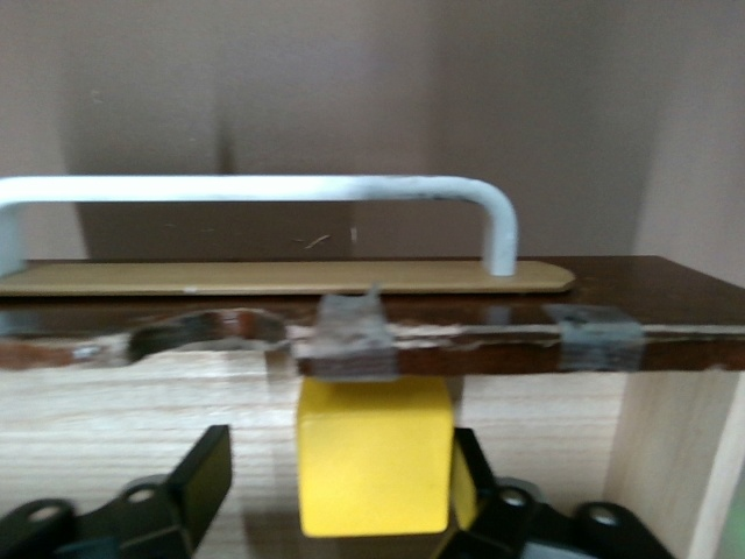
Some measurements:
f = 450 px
left/right + up/down from the gripper's centerline to the handle
A rough figure will do. Spell it out. Left nine centimetres, then up nine centimetres.
Measure how far the yellow block seen at (374, 439) is from the gripper's fingertips. A rough figure will do. Spell it out. Three centimetres.
